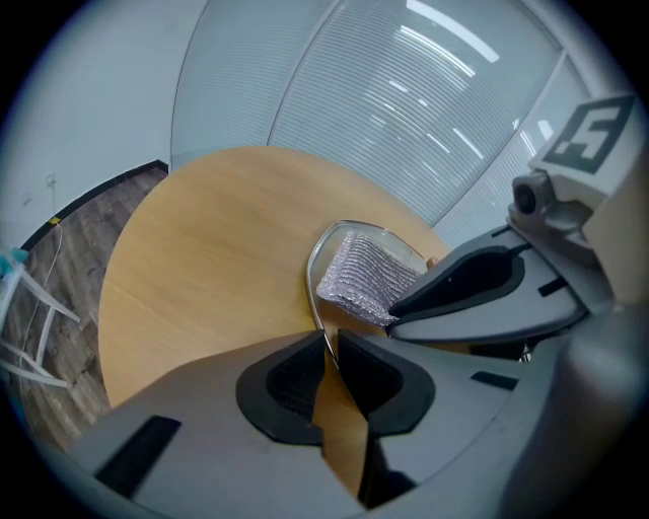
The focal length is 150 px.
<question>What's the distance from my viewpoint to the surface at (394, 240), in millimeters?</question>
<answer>Somewhere near 280 millimeters.</answer>
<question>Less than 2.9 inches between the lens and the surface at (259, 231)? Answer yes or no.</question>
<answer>no</answer>
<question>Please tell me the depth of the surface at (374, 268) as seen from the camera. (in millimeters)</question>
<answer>I'd say 138 millimeters.</answer>
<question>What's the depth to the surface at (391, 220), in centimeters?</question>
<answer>Maybe 39.4 centimeters.</answer>
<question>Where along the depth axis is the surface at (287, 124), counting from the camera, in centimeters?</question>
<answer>About 64.2 centimeters.</answer>
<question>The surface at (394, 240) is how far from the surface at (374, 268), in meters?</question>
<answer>Roughly 0.172 meters.</answer>
